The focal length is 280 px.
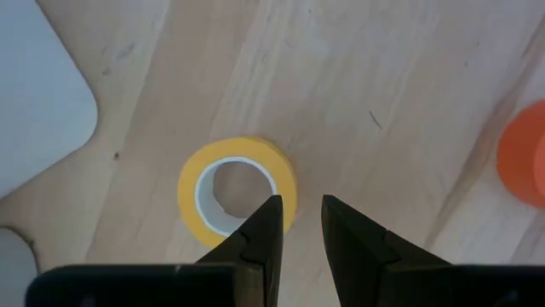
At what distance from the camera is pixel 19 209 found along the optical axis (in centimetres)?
17.8

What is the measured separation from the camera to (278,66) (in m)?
0.152

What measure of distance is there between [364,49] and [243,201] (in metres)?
0.108

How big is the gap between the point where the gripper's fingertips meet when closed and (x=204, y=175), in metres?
0.055

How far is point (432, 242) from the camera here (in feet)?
0.511

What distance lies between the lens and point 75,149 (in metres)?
0.168

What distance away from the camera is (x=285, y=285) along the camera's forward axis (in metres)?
0.167

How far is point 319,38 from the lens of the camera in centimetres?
14.8

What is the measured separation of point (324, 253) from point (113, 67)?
6.52 inches

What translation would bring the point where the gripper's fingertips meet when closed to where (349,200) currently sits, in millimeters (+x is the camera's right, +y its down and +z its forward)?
(33, 6, 48)

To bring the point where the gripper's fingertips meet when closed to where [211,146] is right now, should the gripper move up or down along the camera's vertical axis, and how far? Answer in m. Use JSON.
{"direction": "up", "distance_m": 0.024}

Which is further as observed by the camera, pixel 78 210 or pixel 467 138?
pixel 78 210

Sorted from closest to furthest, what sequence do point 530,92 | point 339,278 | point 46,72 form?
point 339,278
point 530,92
point 46,72

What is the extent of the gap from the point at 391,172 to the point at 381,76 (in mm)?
53

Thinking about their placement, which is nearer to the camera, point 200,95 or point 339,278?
point 339,278

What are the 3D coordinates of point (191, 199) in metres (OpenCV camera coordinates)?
(-0.043, 0.022, 0.140)

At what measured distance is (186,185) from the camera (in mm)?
140

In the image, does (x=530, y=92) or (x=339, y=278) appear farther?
(x=530, y=92)

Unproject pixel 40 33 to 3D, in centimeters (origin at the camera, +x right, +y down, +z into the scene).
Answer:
(-13.7, -7.2, 15.9)

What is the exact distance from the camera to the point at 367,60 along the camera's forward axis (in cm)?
14.7

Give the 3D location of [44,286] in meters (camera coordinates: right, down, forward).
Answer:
(-0.031, 0.017, 0.036)

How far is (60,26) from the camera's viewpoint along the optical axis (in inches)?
6.31

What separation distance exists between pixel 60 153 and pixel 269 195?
132 millimetres

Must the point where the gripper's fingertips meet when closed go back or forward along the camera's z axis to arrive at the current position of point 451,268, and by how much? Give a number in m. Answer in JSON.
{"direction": "back", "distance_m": 0.072}

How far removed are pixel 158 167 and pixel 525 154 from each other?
19.4cm

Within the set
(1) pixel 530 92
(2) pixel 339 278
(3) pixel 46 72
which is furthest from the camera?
(3) pixel 46 72

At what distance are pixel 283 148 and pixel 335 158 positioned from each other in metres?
0.030
